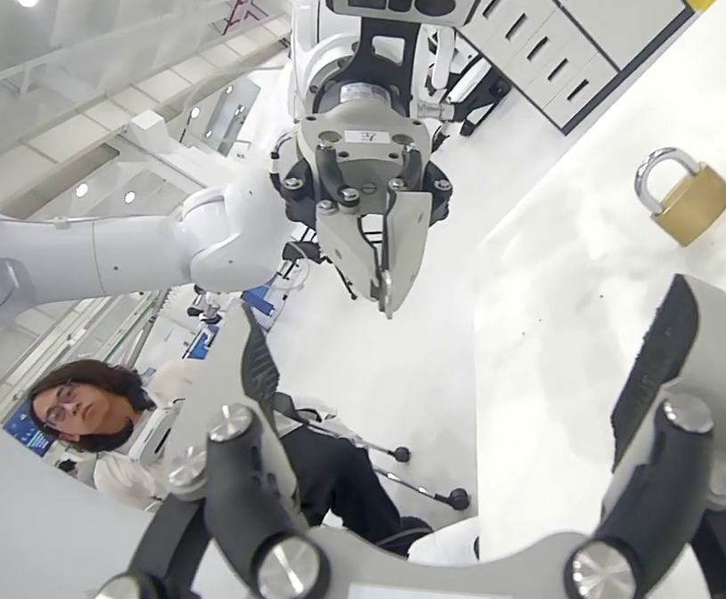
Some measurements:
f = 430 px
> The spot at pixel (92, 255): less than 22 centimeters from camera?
no
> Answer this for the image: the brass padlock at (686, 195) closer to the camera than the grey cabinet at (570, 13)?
yes
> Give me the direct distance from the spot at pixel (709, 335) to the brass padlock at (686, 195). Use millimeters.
210 millimeters
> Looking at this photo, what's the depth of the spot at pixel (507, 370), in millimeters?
344 millimeters
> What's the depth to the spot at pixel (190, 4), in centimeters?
515.0 centimeters
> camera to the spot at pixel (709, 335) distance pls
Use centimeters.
6.8 centimeters
